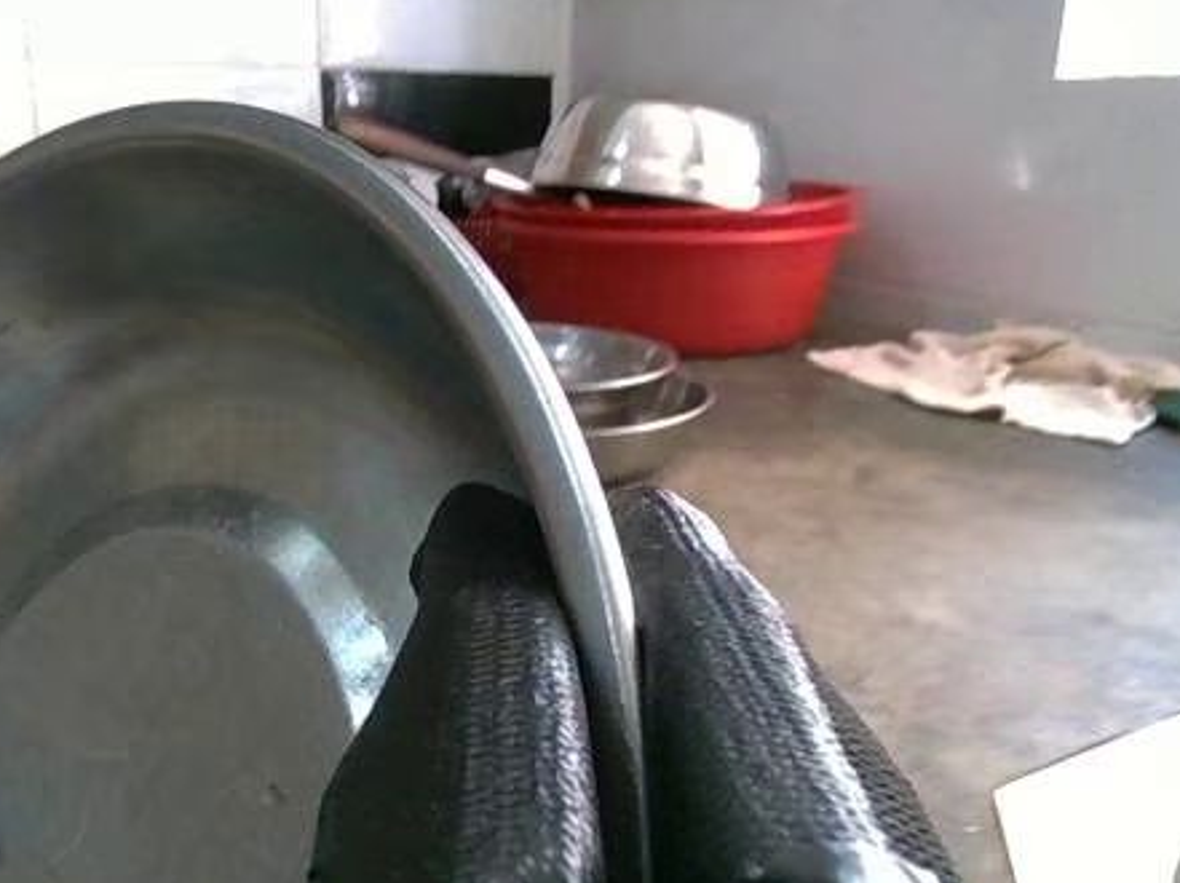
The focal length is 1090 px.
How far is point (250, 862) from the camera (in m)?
0.129
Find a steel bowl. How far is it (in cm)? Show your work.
Location: (664, 151)
Opposite edges: (546, 137), (785, 165)
Span in pixels = √((785 − 546)² + (165 − 137)²) = 241 px
Real span ≈ 18.1 cm
Distance from the camera = focal length × real span / span in pixels = 1090 × 18.1 / 241 = 81.9 cm
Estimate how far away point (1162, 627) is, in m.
0.381
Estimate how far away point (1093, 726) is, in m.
0.319
